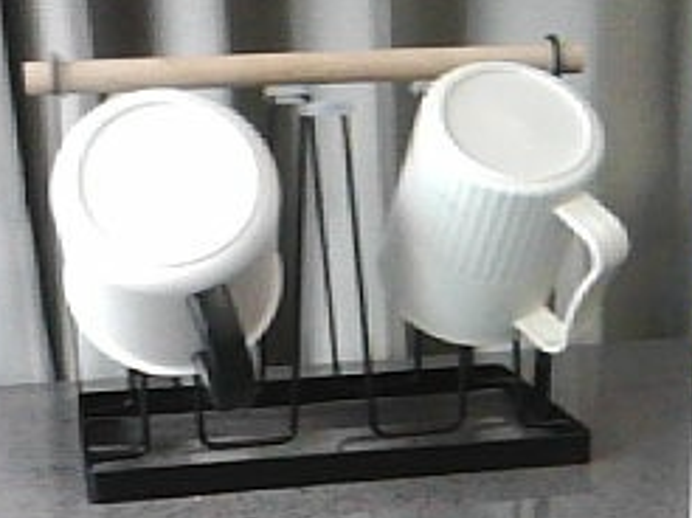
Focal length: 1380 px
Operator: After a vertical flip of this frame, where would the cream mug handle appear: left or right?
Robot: right
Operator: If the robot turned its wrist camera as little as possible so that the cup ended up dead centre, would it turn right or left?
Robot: right
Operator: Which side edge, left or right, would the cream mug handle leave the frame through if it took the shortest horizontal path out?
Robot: right
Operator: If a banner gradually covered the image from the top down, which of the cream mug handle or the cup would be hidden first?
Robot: the cup
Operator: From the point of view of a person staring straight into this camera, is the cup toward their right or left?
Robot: left
